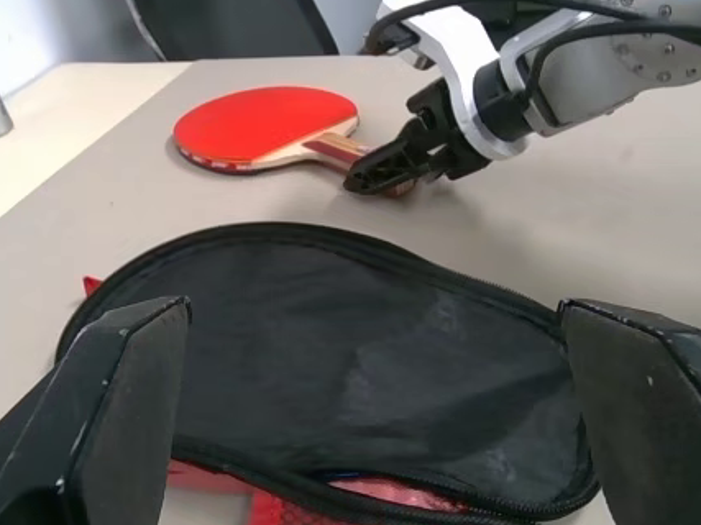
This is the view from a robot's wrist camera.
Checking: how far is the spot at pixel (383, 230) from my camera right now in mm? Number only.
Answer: 416
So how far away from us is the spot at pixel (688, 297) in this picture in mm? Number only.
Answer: 337
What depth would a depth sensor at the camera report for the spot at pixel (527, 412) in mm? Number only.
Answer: 278
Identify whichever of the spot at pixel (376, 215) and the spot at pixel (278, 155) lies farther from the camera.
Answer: spot at pixel (278, 155)
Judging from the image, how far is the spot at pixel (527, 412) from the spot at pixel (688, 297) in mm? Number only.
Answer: 123
